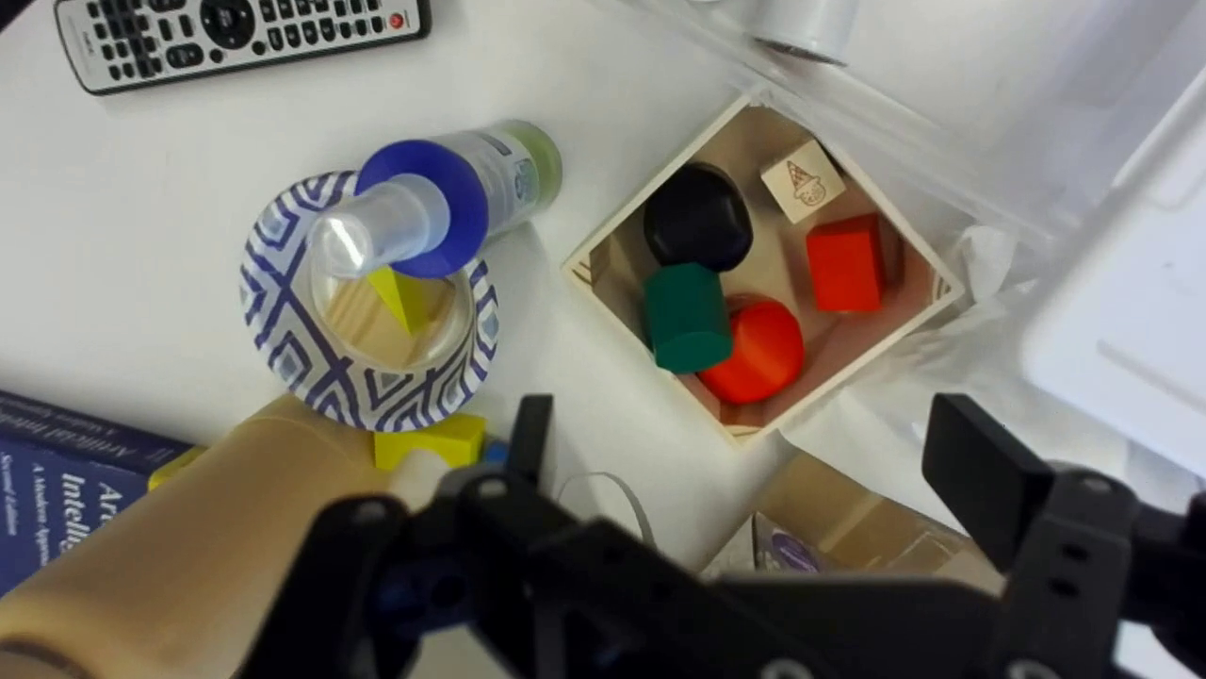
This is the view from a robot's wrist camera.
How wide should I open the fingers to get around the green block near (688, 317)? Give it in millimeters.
40
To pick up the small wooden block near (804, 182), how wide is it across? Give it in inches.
1.2
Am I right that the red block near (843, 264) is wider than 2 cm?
yes
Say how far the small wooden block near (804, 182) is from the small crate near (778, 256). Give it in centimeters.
4.6
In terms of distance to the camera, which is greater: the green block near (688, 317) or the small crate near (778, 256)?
small crate
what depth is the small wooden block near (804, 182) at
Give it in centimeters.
33.7
